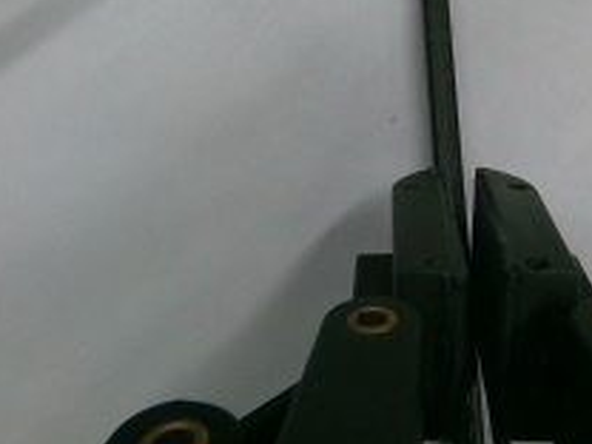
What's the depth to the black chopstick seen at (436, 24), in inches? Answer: 4.8 in
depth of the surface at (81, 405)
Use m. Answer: 0.111 m
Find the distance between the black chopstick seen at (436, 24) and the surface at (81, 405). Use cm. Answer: 9.6 cm
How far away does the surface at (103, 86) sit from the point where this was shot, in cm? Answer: 13.0 cm
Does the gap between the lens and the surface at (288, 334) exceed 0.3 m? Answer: no
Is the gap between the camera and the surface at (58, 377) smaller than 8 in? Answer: yes
